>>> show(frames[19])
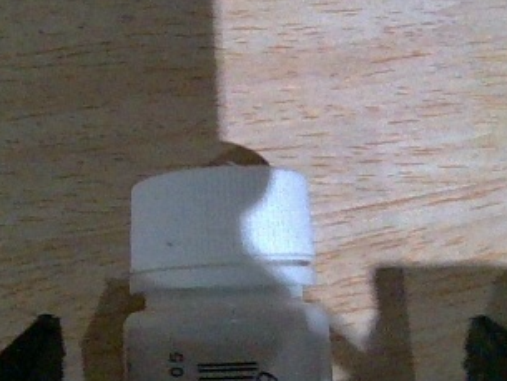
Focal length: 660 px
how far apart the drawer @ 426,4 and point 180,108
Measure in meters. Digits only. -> 0.051
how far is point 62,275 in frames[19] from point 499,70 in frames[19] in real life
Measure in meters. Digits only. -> 0.088
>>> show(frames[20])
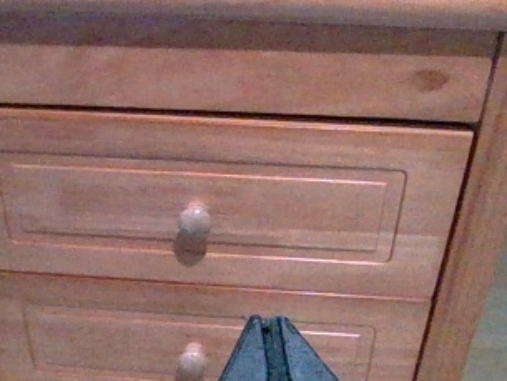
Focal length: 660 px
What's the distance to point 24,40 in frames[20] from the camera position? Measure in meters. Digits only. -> 0.434
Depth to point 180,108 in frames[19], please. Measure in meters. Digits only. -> 0.119
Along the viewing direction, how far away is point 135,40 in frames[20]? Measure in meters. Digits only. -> 0.431
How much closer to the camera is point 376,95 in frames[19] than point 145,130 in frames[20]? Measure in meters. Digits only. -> 0.342
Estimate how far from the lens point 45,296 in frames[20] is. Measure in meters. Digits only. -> 0.551
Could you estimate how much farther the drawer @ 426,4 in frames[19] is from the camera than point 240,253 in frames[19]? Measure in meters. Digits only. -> 0.042
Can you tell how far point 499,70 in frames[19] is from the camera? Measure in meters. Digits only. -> 0.127
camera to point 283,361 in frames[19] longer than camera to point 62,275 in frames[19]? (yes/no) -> No.
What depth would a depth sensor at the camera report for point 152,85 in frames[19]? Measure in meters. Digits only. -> 0.119
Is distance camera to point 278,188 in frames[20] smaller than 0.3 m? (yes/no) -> No.
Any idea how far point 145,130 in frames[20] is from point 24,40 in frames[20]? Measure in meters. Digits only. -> 0.101
